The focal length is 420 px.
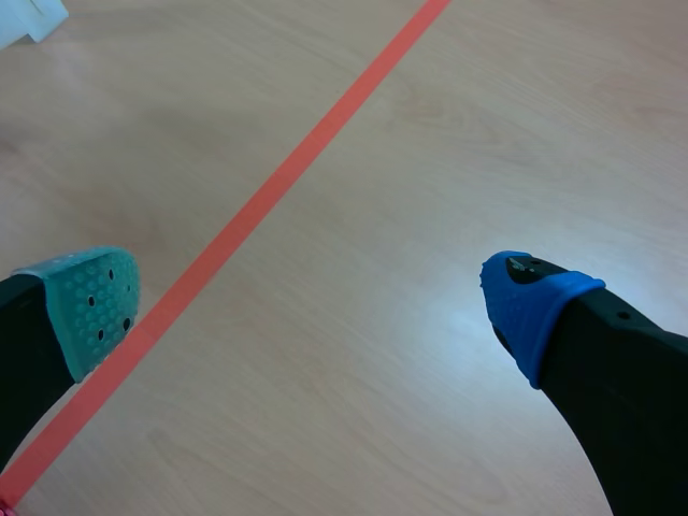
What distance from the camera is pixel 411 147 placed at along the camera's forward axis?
0.36 metres

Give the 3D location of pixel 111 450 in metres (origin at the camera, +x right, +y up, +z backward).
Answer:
(-0.155, -0.126, -0.268)

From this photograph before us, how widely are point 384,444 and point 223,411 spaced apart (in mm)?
108

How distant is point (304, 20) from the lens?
0.42 meters

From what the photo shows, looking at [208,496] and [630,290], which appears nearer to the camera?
[208,496]

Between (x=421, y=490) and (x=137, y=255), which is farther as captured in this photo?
(x=137, y=255)

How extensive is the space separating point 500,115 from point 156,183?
303 mm

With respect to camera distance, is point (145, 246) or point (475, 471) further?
point (145, 246)

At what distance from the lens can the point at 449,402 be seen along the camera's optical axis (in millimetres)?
280

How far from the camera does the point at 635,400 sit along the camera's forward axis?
6.6cm

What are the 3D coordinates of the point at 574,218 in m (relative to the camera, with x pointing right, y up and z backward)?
(0.178, 0.030, -0.332)

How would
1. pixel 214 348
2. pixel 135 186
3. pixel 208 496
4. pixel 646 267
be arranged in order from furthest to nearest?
pixel 135 186
pixel 646 267
pixel 214 348
pixel 208 496

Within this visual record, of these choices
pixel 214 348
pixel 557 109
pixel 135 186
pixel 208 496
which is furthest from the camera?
pixel 557 109

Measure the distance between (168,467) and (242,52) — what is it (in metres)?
0.36

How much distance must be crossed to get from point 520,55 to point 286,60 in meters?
0.23

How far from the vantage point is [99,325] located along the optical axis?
0.310 ft

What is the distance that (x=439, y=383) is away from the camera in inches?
11.20

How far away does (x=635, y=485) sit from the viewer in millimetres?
68

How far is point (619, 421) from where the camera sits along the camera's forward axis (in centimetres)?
7.0

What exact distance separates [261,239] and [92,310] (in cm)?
23.7

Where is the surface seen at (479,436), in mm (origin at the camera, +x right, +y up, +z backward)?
(84, -118, -271)

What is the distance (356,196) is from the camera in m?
0.34

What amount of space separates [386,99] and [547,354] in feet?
1.09
